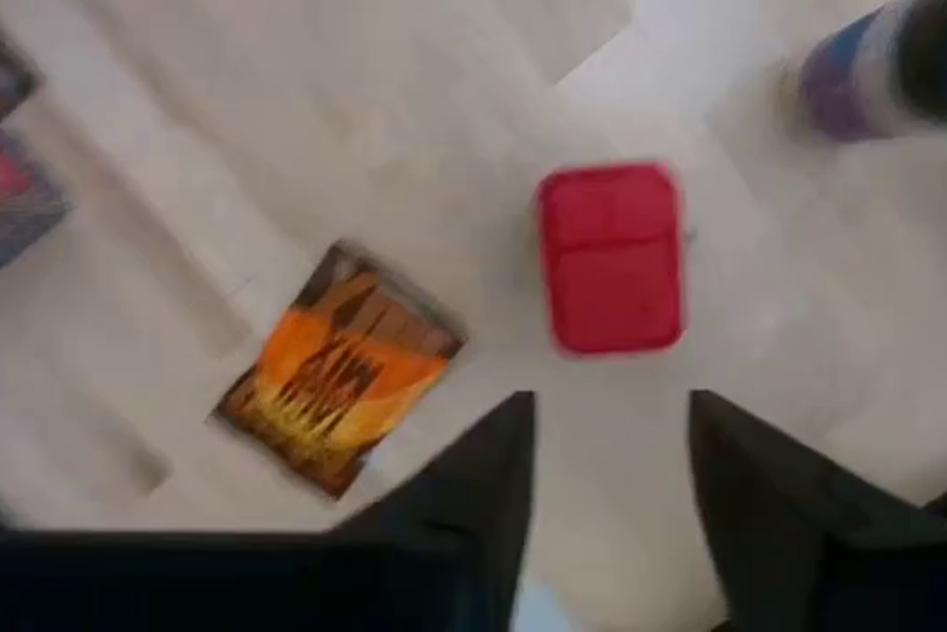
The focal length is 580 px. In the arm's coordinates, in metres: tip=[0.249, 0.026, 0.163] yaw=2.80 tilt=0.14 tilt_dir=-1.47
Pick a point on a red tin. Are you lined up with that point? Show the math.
Red tin: at (611, 260)
Where the gripper would land: (604, 301)
Gap right in the picture ≈ 0.001 m
Gap up in the picture ≈ 0.014 m
Picture right, in the arm's axes = (cos(yaw), sin(yaw)) = (cos(2.80), sin(2.80)) = (-0.942, 0.335)
Picture up, in the arm's axes = (-sin(yaw), cos(yaw)) = (-0.335, -0.942)
Move = gap right · picture right + gap up · picture up = 0.001 · (-0.942, 0.335) + 0.014 · (-0.335, -0.942) = (-0.006, -0.013) m
New position = tip + move = (0.249, 0.026) + (-0.006, -0.013) = (0.243, 0.013) m
Distance to move = √((-0.006)² + (-0.013)²) = 0.014 m
Lined up (within 0.02 m)? 0.014 < 0.02, so yes
